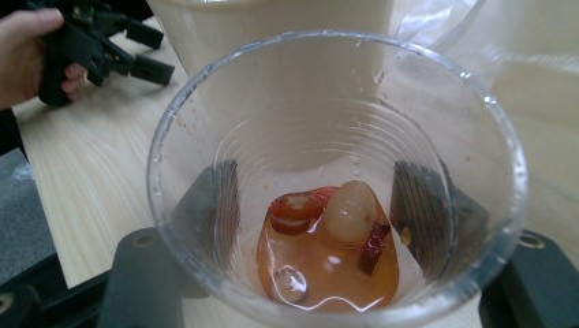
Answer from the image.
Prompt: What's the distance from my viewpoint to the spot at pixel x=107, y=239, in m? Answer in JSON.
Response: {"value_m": 0.21}

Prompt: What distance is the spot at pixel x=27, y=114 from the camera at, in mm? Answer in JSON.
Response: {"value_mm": 335}

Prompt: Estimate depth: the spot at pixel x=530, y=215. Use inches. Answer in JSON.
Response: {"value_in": 7}

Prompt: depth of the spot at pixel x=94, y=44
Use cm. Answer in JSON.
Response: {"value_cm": 27}

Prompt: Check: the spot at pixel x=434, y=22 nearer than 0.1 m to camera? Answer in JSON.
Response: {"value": false}

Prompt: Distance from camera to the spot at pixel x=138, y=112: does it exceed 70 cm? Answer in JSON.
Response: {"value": false}

